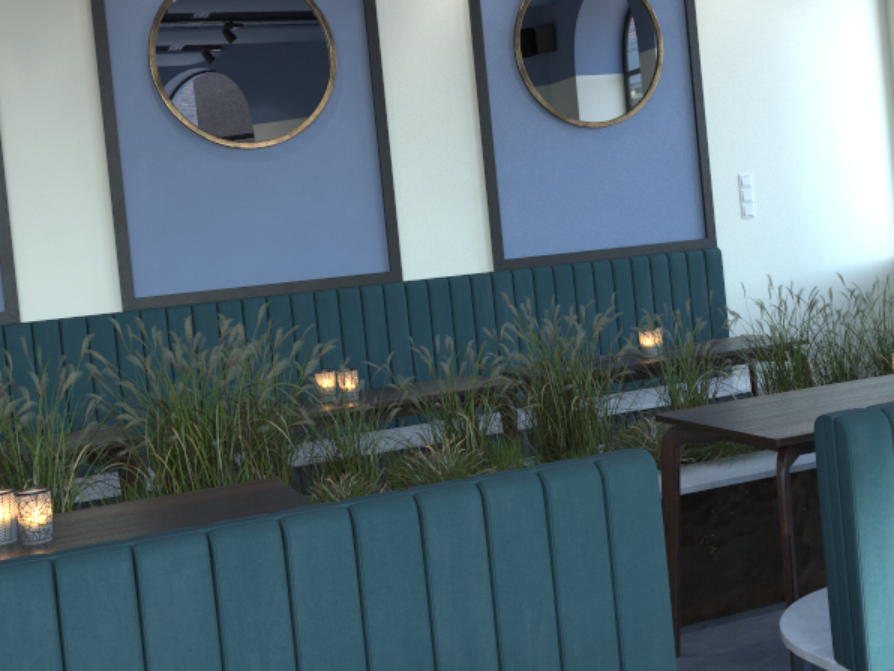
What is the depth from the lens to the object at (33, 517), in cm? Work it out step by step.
Edge pixels: (32, 488), (38, 546)
Actual size across the view: about 13.3 cm
Size in pixels = sqrt((38 - 32)^2 + (546 - 488)^2) = 58 px
Focal length: about 1330 px
Distance = focal length * actual size / size in pixels = 1330 * 13.3 / 58 = 305.0 cm
